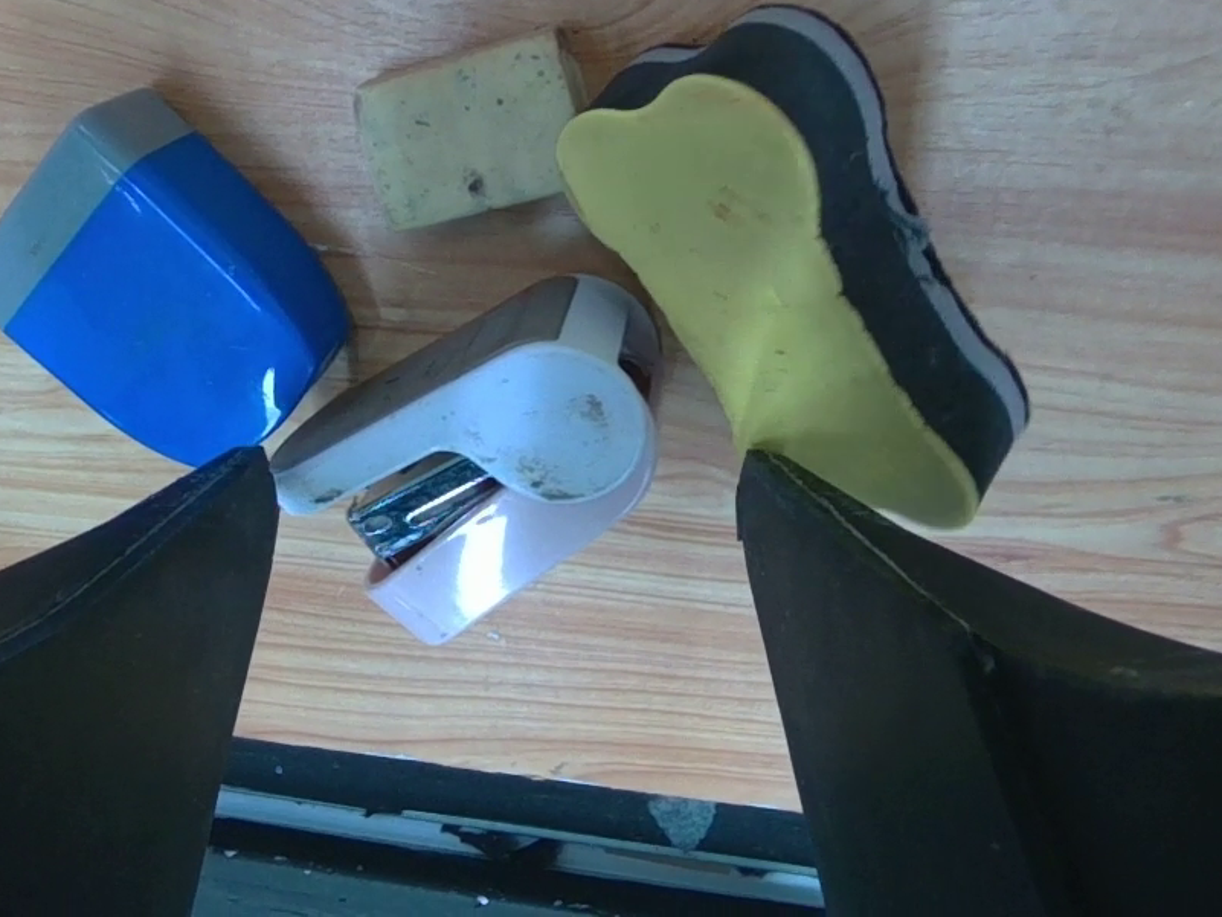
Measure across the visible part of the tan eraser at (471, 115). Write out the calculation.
True size ≈ 2.2 cm
Edges: (456, 56), (497, 209)
Apparent size = √((497 - 456)² + (209 - 56)²) = 158 px
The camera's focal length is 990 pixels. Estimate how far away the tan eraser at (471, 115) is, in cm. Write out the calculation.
Depth = focal length × true size / apparent size = 990 × 2.2 / 158 = 13.8 cm
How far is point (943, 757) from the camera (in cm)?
8.1
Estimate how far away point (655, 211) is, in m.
0.13
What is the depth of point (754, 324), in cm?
12.7
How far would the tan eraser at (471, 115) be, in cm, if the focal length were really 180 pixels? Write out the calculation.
Depth = focal length × true size / apparent size = 180 × 2.2 / 158 = 2.5 cm
